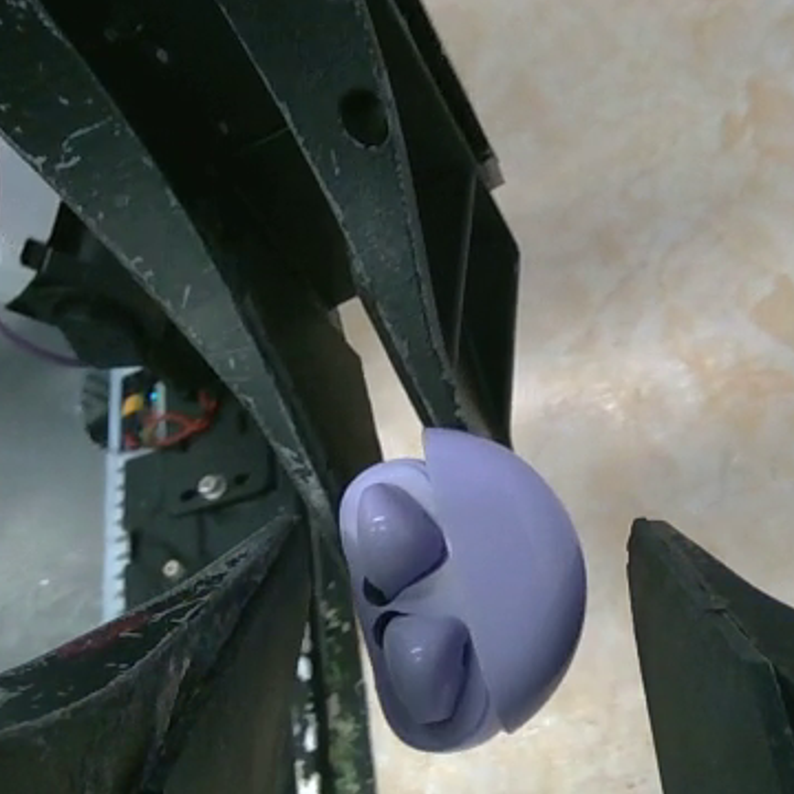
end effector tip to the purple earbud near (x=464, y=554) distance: 2.5 cm
